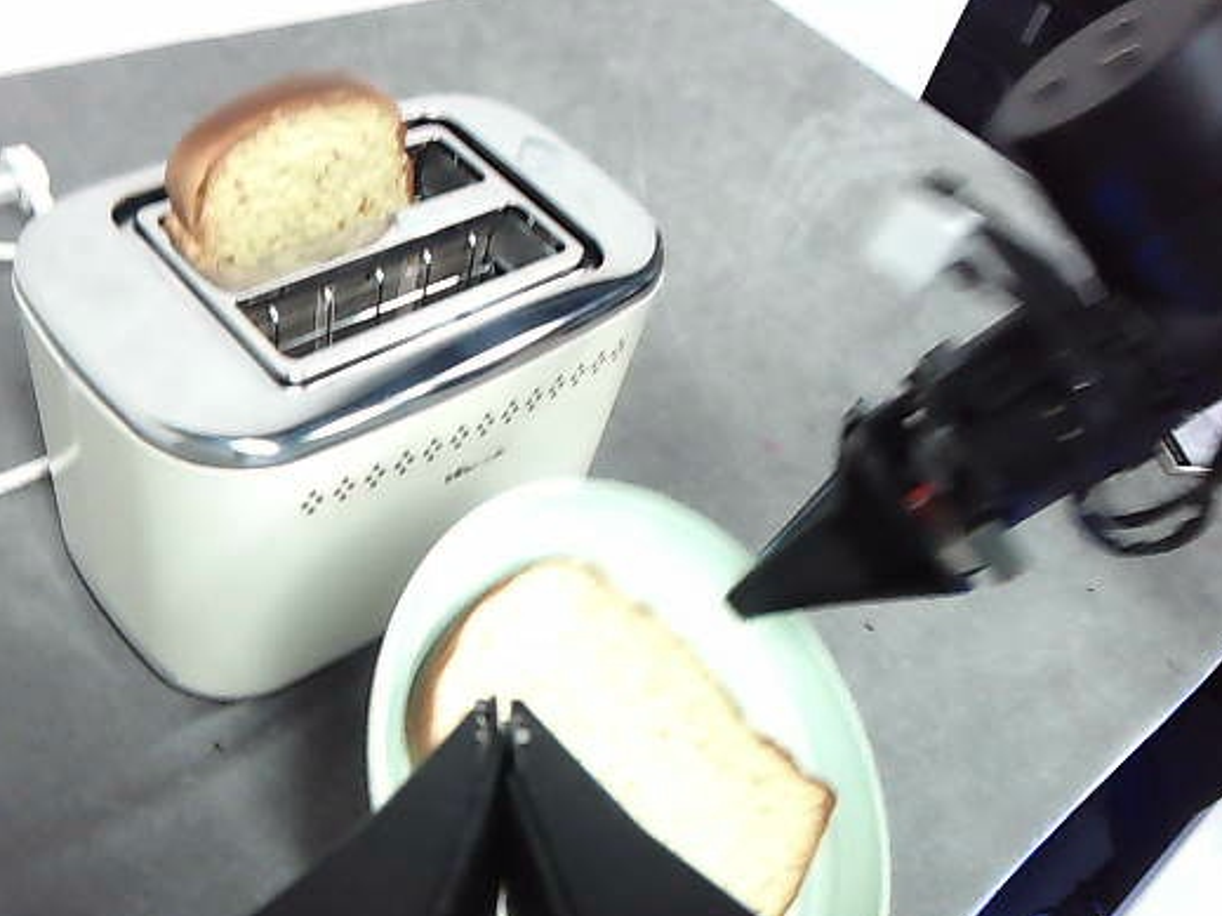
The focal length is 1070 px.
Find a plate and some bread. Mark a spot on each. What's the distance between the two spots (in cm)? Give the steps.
Plate: at (658, 547), depth ≈ 41.3 cm
Bread: at (290, 177), depth ≈ 41.2 cm
Difference in the image plane ≈ 20.1 cm
Depth difference = 41.3 - 41.2 = 0.1 cm
Distance = sqrt(difference in the image plane^2 + depth difference^2) = sqrt(20.1^2 + 0.1^2) = 20.1 cm
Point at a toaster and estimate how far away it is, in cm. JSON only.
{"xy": [264, 448], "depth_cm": 35.1}
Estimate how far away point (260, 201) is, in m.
0.409
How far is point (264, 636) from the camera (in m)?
0.439
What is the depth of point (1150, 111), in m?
0.260
